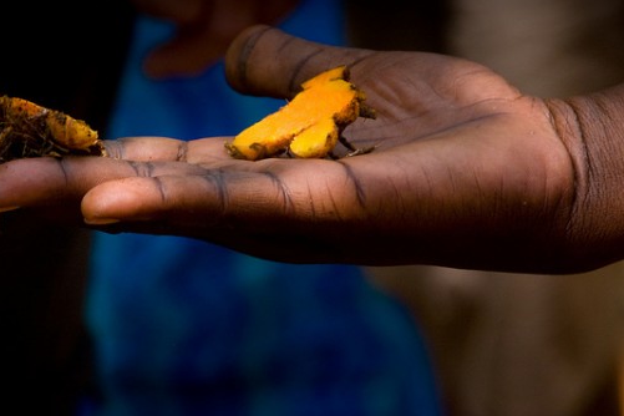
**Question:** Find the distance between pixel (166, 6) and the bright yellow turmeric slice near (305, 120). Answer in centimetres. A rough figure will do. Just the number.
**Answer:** 15

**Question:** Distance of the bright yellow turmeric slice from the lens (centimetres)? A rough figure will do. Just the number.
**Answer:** 36

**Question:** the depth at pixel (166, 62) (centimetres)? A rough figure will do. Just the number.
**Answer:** 49

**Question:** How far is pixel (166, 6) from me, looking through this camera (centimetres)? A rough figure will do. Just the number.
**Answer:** 49

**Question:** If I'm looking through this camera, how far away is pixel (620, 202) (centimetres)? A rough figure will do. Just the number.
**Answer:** 36

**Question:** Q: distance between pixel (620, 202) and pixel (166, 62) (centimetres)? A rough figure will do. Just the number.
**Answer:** 20

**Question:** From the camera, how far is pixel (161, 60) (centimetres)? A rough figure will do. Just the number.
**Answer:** 49

